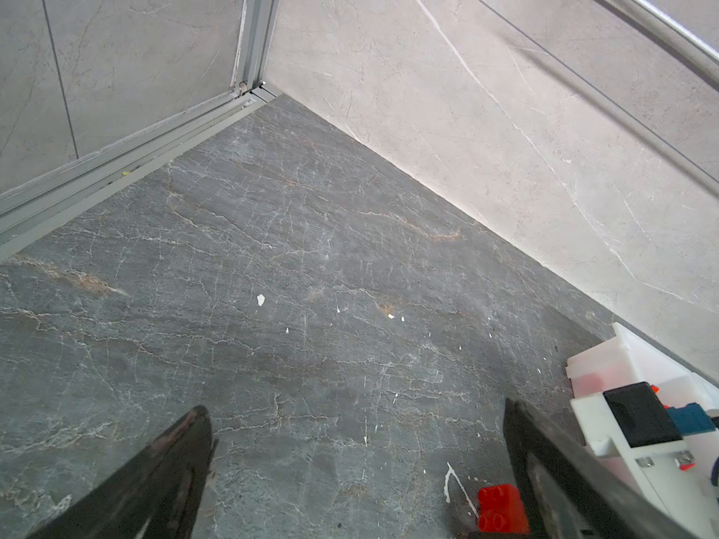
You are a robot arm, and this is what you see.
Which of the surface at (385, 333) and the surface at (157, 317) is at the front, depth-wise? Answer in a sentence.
Looking at the surface at (385, 333) and the surface at (157, 317), what sits nearer the lens is the surface at (157, 317).
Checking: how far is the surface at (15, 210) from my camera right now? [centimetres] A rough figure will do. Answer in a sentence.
Relative to the camera, the surface at (15, 210) sits at a depth of 26 cm.
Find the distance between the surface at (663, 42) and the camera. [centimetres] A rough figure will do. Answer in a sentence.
Judging by eye, the surface at (663, 42) is 35 cm from the camera.
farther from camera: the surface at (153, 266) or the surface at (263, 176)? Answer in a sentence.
Measured from the camera, the farther of the surface at (153, 266) and the surface at (263, 176) is the surface at (263, 176).
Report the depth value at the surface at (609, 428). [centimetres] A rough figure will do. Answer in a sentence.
Seen from the camera, the surface at (609, 428) lies at a depth of 18 cm.
